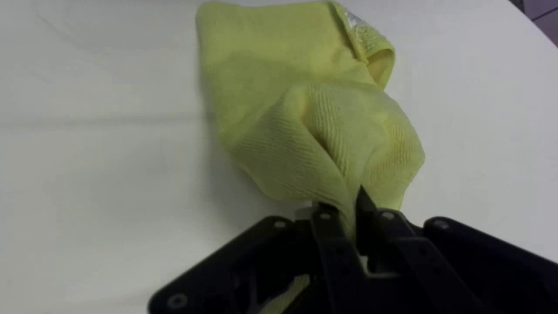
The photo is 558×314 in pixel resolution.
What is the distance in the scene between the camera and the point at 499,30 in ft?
1.238

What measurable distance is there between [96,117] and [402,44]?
30.1 cm

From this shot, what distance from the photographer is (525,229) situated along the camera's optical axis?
0.364 metres

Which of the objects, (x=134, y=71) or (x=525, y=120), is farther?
(x=525, y=120)

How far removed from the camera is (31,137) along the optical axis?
24.1 centimetres

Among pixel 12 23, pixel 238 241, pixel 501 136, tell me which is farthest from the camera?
pixel 501 136

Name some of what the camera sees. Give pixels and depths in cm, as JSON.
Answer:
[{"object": "towel", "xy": [279, 65], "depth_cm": 26.9}]

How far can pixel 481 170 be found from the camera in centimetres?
35.4

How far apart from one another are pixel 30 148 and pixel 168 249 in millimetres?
128

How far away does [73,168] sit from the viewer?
0.809 ft

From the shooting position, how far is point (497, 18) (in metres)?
0.378

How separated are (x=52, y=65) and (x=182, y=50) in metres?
0.099

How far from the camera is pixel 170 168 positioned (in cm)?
26.5

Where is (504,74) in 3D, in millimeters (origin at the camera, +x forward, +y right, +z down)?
(374, 262, -99)

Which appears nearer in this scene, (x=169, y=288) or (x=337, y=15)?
(x=169, y=288)

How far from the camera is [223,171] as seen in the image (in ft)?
0.903

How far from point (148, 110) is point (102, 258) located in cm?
12.2

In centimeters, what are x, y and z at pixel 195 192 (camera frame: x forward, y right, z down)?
(26.8, -7.1, 2.9)
